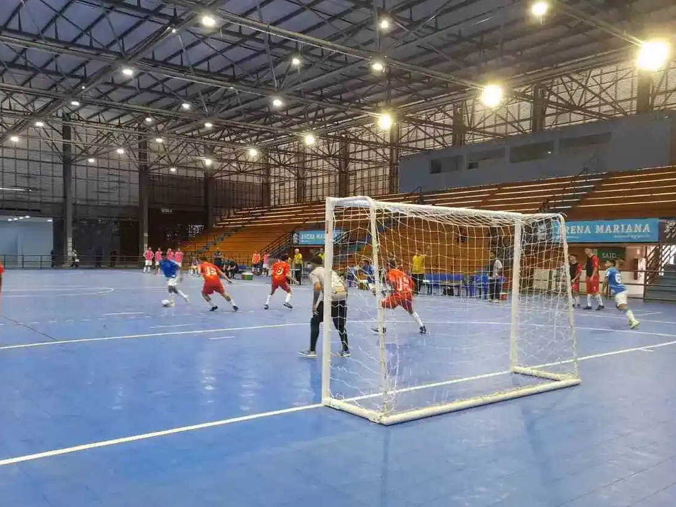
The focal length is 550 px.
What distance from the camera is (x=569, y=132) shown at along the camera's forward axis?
1199 inches

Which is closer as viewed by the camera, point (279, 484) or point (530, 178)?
point (279, 484)

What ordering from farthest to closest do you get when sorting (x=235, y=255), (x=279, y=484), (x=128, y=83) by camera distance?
(x=235, y=255), (x=128, y=83), (x=279, y=484)

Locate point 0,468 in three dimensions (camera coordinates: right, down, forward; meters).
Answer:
(-2.60, 1.66, 4.22)

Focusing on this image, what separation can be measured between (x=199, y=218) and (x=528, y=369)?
46.5m

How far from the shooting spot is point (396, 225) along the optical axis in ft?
73.0

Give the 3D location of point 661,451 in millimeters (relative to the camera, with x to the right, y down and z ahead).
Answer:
(2831, 1738, 4833)

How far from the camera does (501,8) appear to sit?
14.7 metres

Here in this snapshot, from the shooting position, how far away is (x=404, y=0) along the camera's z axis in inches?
679

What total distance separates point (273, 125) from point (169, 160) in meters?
12.5

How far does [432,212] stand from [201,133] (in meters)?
34.8

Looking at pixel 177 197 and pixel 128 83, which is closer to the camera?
pixel 128 83

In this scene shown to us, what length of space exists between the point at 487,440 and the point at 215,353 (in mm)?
5288

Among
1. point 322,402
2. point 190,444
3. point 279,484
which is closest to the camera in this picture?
point 279,484

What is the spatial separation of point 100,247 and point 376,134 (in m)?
26.0

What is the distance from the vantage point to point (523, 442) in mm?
5056

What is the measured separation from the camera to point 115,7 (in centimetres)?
1748

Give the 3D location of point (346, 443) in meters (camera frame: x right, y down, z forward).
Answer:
(0.08, 1.71, 4.96)

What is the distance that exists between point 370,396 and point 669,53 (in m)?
12.0

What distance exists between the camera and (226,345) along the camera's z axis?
9.93 meters

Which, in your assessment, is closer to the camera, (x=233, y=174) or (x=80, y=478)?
(x=80, y=478)

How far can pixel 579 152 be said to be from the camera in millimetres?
29925

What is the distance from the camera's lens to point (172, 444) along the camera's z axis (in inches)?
191
